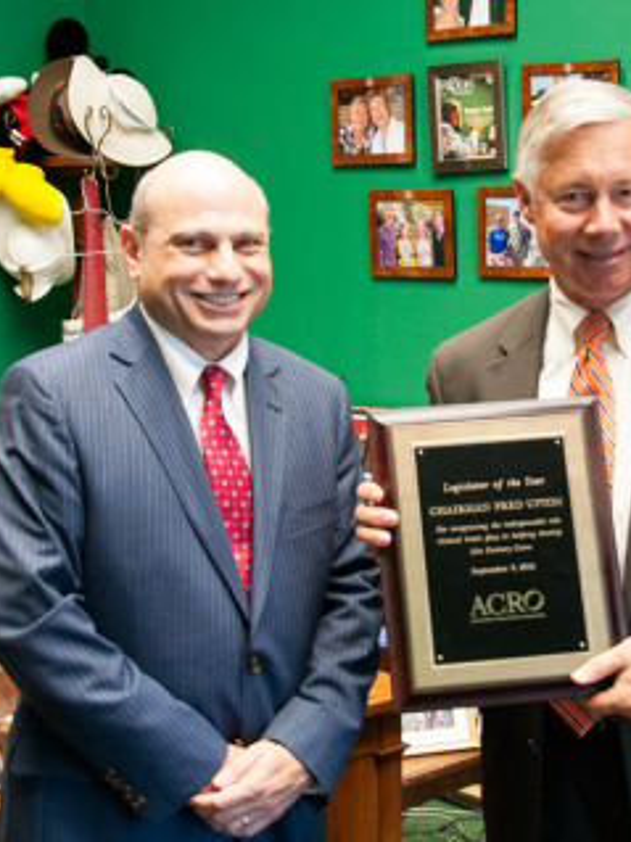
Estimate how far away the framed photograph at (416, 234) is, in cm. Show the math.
Edge pixels: (411, 190), (411, 279)
Real size: about 28.8 cm
Apparent size = 279 - 190 = 89 px
Focal length: about 1320 px
Depth = focal length * real size / apparent size = 1320 * 28.8 / 89 = 427.1 cm
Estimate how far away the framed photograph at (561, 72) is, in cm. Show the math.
Edge pixels: (520, 86), (620, 80)
Real size: about 29.1 cm
Apparent size = sqrt((620 - 520)^2 + (86 - 80)^2) = 100 px
Depth = focal length * real size / apparent size = 1320 * 29.1 / 100 = 384.1 cm
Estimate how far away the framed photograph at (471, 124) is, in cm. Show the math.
Edge pixels: (467, 62), (467, 173)
Real size: about 34.1 cm
Apparent size = 173 - 62 = 111 px
Depth = focal length * real size / apparent size = 1320 * 34.1 / 111 = 405.5 cm
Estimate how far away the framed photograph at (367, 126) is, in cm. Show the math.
Edge pixels: (371, 76), (371, 166)
Real size: about 29.3 cm
Apparent size = 166 - 76 = 90 px
Depth = focal length * real size / apparent size = 1320 * 29.3 / 90 = 429.7 cm
